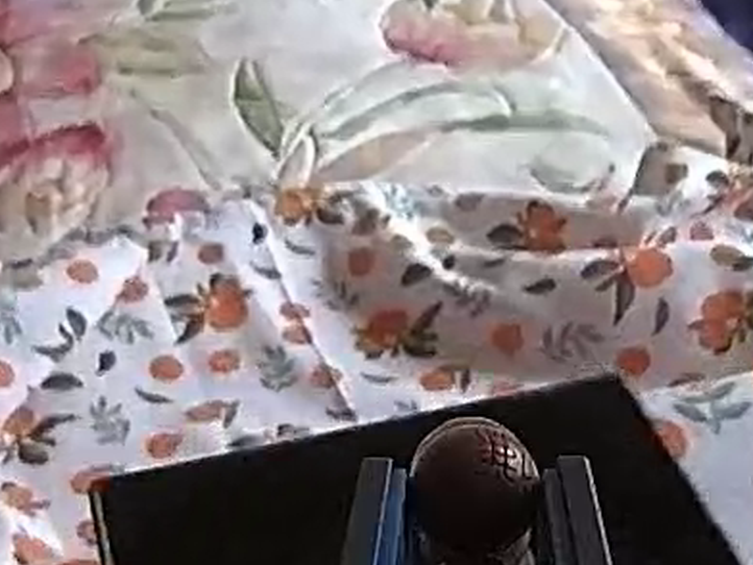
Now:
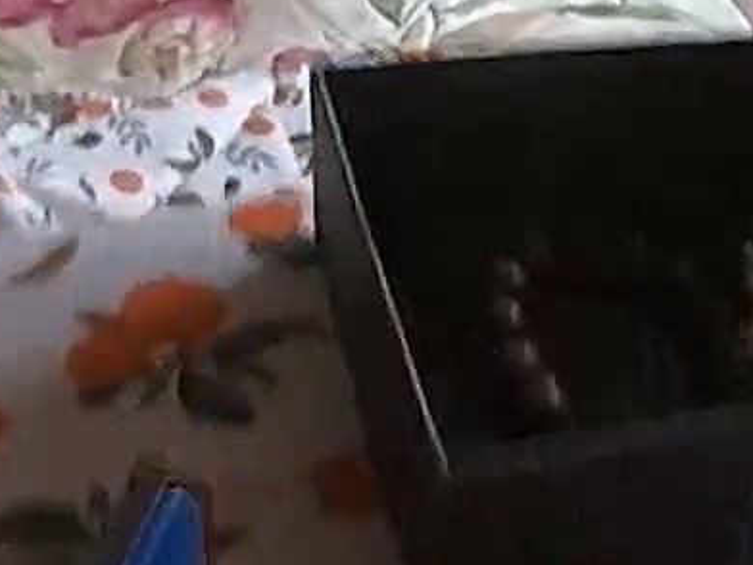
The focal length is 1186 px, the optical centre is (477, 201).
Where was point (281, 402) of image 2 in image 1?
out of view
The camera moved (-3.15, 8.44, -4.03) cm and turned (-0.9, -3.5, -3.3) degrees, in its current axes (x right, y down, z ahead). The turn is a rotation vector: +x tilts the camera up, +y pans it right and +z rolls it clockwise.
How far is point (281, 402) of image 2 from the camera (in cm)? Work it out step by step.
In image 1: out of view, so can't triangulate
Estimated depth ≈ 27.7 cm
